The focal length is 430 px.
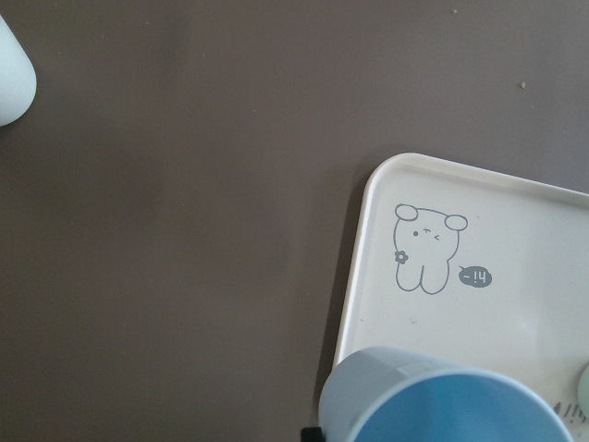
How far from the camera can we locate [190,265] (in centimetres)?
29.0

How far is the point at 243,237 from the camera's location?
29.7 centimetres

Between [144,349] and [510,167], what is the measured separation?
0.303 metres

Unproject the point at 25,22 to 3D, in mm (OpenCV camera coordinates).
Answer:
(-170, -126, 271)

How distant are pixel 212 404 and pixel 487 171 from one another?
26.0 cm

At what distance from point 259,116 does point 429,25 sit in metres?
0.150

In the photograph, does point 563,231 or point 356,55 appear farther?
point 563,231

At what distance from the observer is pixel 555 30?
0.349 metres

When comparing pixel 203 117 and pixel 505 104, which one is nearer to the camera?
pixel 203 117

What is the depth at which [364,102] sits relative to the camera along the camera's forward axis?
1.036ft

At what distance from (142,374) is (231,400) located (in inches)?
2.43

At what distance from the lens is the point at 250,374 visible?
29.6 cm

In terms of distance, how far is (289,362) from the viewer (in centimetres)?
30.2

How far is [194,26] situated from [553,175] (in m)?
0.298

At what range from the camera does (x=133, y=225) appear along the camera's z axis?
0.283 metres

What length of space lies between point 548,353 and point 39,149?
0.401 meters

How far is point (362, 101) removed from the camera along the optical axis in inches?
12.42

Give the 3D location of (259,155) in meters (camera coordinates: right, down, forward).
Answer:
(-0.024, -0.045, 0.300)

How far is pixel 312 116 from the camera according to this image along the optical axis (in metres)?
0.308

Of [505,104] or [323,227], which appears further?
[505,104]

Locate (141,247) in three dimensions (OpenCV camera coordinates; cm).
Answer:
(-10.1, 1.7, 28.4)
